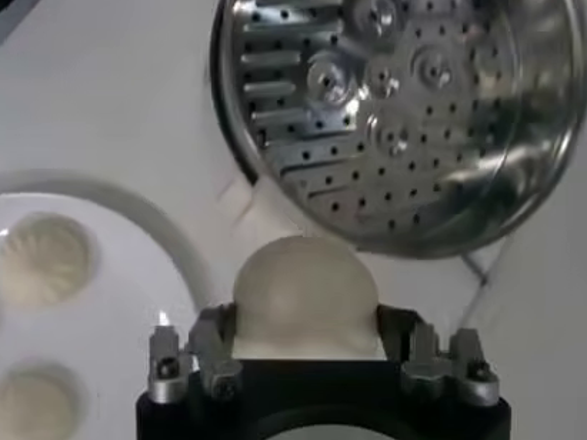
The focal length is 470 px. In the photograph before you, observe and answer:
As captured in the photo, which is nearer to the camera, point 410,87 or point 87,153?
point 410,87

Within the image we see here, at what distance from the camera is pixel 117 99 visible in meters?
0.479

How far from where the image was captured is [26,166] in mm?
456

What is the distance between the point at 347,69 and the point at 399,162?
0.301 feet

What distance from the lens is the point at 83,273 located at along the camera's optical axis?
0.454 m

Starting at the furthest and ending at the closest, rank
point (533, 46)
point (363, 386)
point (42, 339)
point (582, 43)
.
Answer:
1. point (42, 339)
2. point (533, 46)
3. point (582, 43)
4. point (363, 386)

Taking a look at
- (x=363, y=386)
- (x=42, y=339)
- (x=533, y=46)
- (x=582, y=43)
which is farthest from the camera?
(x=42, y=339)

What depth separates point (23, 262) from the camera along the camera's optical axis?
16.15 inches

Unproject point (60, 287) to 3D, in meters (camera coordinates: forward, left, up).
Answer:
(0.428, 0.215, -0.062)

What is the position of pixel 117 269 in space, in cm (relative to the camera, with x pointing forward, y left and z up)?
(47.2, 17.8, -5.0)

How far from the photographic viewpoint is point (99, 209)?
45.0 centimetres

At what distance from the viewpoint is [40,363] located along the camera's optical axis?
1.507 ft

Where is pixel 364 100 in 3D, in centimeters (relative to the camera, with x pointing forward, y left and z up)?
(40.0, -6.1, 10.3)

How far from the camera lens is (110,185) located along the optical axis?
0.478 meters

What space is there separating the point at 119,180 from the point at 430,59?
328 mm

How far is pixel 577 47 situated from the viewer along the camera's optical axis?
1.245ft

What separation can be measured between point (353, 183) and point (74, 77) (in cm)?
30.4

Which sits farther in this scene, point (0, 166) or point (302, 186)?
point (0, 166)

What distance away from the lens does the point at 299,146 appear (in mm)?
386

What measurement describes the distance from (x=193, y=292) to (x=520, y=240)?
418 millimetres

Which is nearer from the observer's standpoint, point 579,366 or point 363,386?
point 363,386

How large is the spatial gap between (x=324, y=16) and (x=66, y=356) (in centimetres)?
40.6

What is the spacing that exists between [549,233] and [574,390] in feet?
0.688
